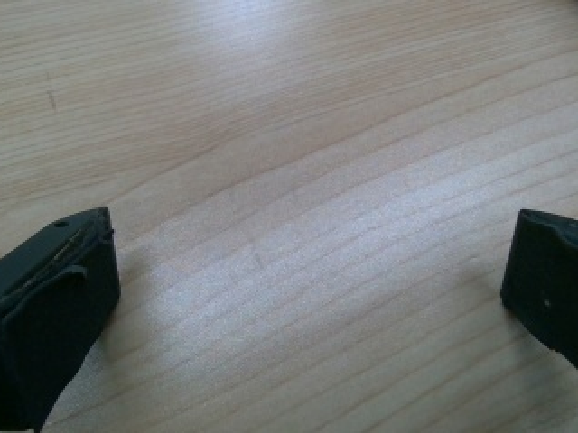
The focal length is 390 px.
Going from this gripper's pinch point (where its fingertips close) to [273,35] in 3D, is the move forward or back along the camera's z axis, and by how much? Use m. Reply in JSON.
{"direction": "forward", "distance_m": 0.019}

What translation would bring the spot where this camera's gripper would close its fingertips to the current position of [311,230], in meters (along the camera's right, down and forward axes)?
(0.002, 0.002, -0.009)

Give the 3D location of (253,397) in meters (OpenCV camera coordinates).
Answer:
(-0.008, 0.040, 0.086)

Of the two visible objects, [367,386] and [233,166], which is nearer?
[367,386]

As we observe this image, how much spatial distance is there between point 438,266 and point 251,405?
0.184 feet

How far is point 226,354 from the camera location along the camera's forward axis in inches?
3.52

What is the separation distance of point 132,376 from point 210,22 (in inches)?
4.45

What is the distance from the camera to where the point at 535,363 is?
0.092 meters

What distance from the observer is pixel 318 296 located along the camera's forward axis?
96 millimetres

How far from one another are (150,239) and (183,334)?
2.6 cm

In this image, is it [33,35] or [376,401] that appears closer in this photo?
[376,401]

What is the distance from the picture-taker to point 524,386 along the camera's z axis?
0.089m

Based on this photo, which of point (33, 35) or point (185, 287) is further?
point (33, 35)

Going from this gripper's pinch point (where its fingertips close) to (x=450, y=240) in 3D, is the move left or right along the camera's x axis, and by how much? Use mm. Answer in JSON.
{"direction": "right", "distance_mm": 38}

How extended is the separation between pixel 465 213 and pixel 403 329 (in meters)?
0.036

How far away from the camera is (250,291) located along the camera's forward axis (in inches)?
3.77

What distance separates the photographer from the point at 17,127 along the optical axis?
4.43 inches

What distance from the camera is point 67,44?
0.127m

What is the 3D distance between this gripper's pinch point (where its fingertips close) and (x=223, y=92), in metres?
0.048

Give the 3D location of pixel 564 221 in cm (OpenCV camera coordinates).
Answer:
(5.0, 0.1, 7.3)

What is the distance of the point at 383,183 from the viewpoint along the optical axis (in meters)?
0.110

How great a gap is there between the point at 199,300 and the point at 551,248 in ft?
0.241

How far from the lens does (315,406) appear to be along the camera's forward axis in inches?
3.38

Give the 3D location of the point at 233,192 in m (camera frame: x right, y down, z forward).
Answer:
(-0.015, -0.007, 0.107)
